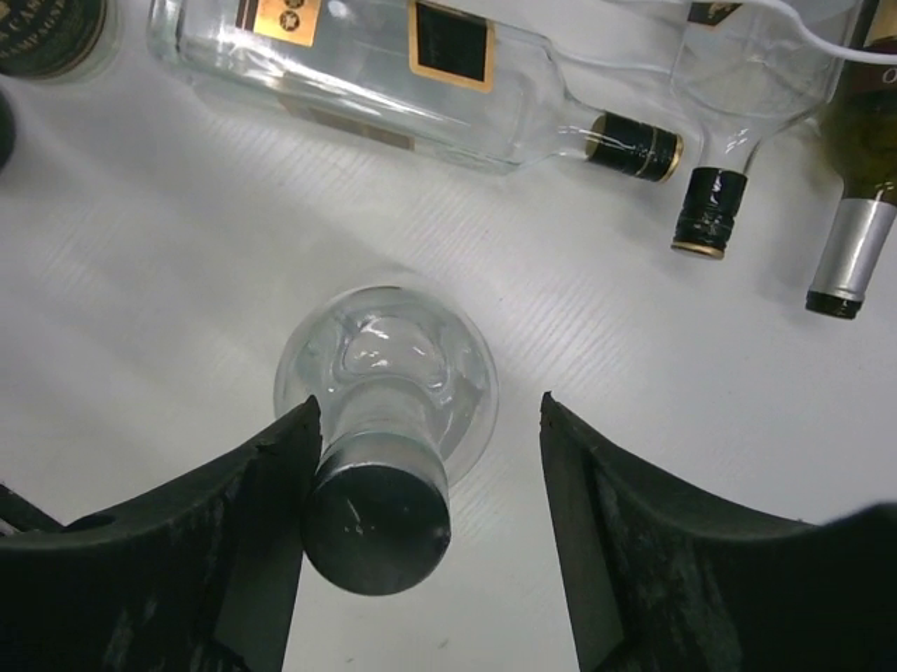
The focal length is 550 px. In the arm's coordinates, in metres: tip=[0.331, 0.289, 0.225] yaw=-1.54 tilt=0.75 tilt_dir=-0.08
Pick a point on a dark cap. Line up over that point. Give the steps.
Dark cap: pixel (377, 521)
Going straight down, the gripper lands at: (429, 411)
Error right in the image ~ -0.013 m
Error up in the image ~ -0.014 m
Image right, in the arm's axes = (cos(yaw), sin(yaw)) = (cos(-1.54), sin(-1.54)) = (0.031, -1.000)
Image up, in the arm's axes = (-sin(yaw), cos(yaw)) = (1.000, 0.031)
Move = error right * image right + error up * image up = -0.013 * (0.031, -1.000) + (-0.014) * (1.000, 0.031) = (-0.014, 0.013) m
Goal = tip + move = (0.331, 0.289) + (-0.014, 0.013) = (0.317, 0.302) m
Length of the move = sqrt((-0.014)**2 + 0.013**2) = 0.019 m
Lined up already (within 0.02 m)? 0.019 < 0.02, so yes
